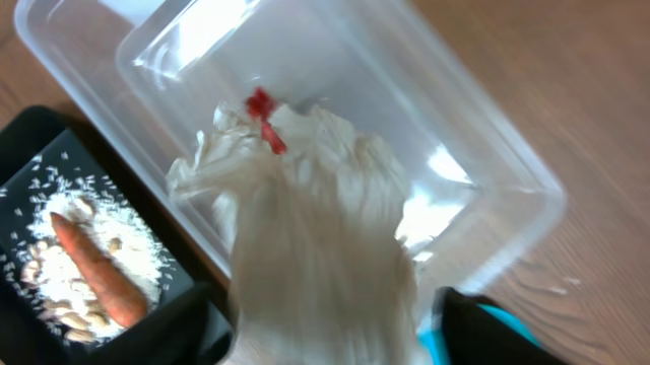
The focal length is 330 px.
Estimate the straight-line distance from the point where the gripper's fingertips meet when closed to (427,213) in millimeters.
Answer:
222

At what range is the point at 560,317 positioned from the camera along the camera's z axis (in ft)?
0.975

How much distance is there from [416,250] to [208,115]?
0.745ft

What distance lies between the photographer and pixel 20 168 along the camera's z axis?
31.5 cm

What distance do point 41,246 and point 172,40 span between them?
9.26 inches

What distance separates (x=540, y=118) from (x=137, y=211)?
37.4cm

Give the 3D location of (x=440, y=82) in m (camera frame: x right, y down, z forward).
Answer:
(0.100, -0.088, 0.288)

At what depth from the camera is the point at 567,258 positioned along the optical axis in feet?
0.964

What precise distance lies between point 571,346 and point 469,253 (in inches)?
5.00

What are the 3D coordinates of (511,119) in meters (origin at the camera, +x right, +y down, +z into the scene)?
(0.163, -0.057, 0.289)

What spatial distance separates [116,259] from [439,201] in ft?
0.994

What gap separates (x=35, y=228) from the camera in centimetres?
31.8

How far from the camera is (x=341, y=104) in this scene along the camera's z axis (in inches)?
11.55

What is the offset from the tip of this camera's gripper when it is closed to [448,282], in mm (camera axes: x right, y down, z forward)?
(112, 57, 205)

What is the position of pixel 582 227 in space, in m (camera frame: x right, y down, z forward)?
(0.229, 0.039, 0.291)

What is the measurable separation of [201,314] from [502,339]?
70mm

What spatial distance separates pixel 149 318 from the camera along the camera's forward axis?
0.070 meters

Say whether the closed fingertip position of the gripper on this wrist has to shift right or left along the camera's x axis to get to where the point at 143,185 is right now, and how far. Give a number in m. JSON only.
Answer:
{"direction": "left", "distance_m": 0.170}

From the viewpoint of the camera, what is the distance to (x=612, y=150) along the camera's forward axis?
0.286 metres

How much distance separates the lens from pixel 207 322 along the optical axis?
89 mm

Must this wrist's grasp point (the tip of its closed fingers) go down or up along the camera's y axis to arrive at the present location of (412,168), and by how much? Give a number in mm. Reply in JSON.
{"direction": "up", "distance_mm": 47}

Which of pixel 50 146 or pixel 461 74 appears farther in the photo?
pixel 50 146

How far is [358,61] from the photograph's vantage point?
28.9 centimetres

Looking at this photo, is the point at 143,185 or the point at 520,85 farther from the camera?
the point at 143,185

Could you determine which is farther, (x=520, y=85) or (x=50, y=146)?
(x=50, y=146)
